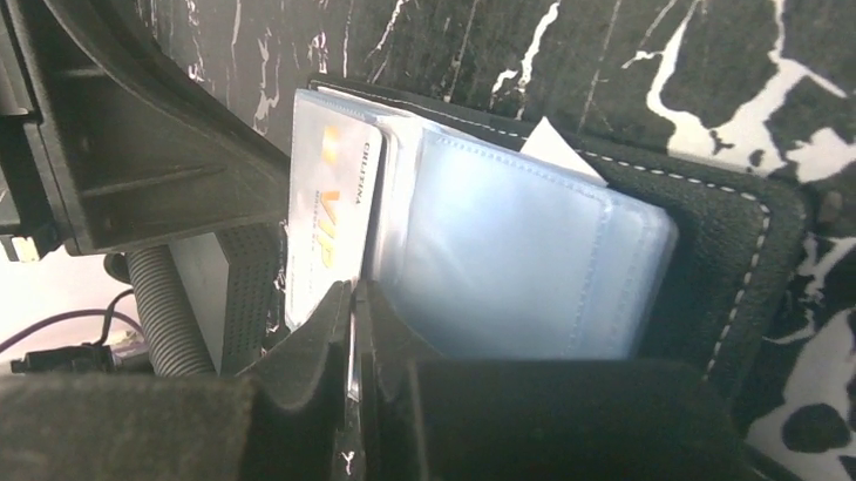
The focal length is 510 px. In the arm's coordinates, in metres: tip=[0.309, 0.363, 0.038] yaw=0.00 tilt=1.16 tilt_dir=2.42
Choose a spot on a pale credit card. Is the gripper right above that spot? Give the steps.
Pale credit card: at (331, 214)
Spot straight below the gripper: (353, 289)
Offset right in the image ≈ -0.014 m
Offset up in the image ≈ 0.020 m
Image right, in the arm's axes = (cos(yaw), sin(yaw)) = (cos(0.00), sin(0.00)) = (1.000, 0.000)
Image up, in the arm's axes = (-sin(yaw), cos(yaw)) = (0.000, 1.000)
Move = offset right × image right + offset up × image up = -0.014 × (1.000, 0.000) + 0.020 × (0.000, 1.000) = (-0.014, 0.020) m
Goal = tip + move = (0.309, 0.363) + (-0.014, 0.020) = (0.295, 0.383) m
Distance to move = √((-0.014)² + 0.020²) = 0.024 m
Lined up (within 0.02 m)? 0.024 ≥ 0.02, so no
